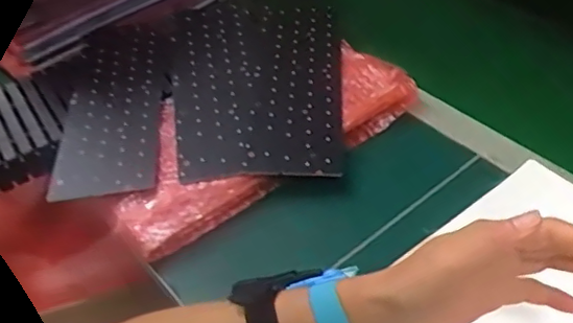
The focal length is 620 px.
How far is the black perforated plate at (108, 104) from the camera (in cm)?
64.5
